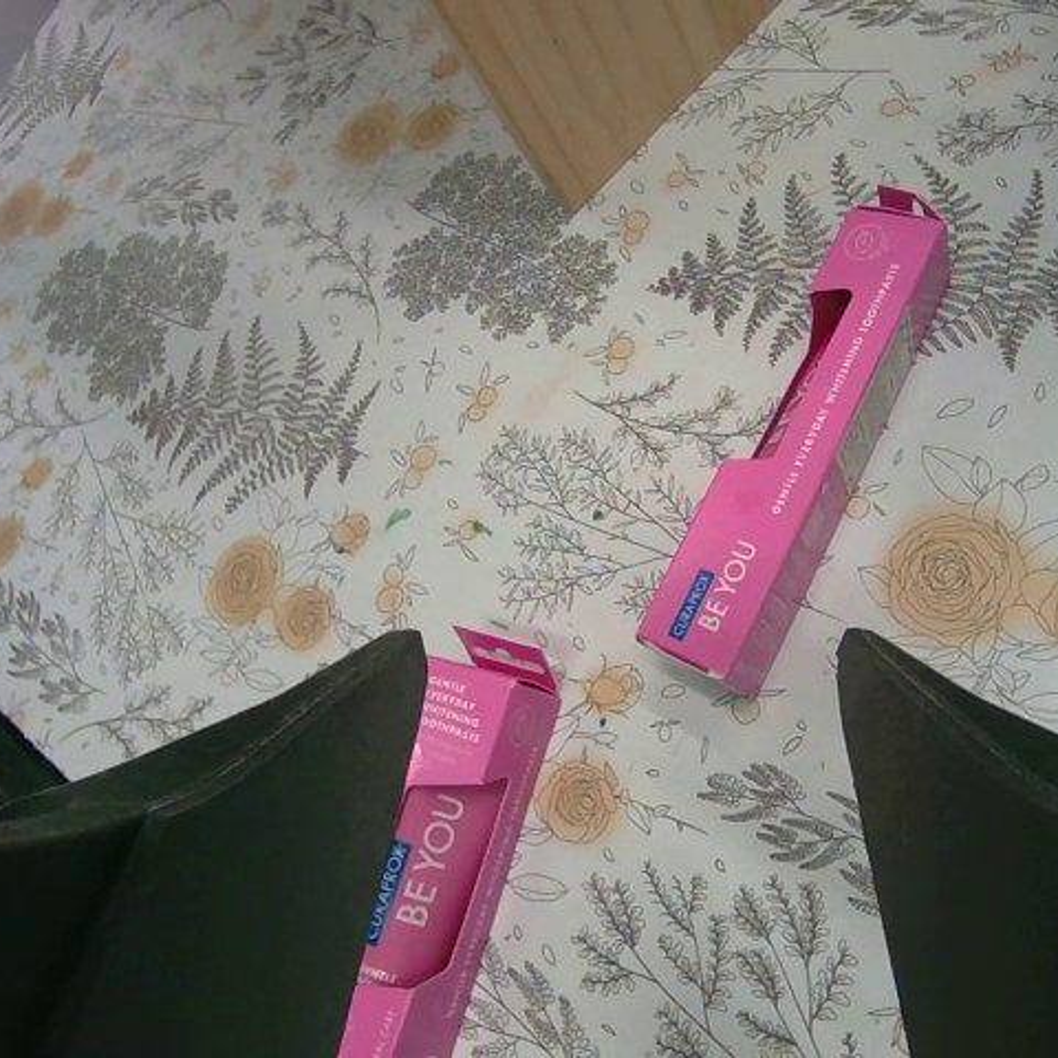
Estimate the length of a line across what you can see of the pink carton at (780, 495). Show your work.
Real span ≈ 16.4 cm
Endpoints: (695, 667), (925, 206)
Span in pixels = √((925 - 695)² + (667 - 206)²) = 515 px
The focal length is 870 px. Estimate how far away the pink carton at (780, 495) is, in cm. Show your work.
Distance from the camera = focal length · real span / span in pixels = 870 · 16.4 / 515 = 27.7 cm
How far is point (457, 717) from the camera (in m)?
0.28
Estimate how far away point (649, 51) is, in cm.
34.2
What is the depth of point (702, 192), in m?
0.35
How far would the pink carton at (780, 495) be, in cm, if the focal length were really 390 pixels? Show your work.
Distance from the camera = focal length · real span / span in pixels = 390 · 16.4 / 515 = 12.4 cm
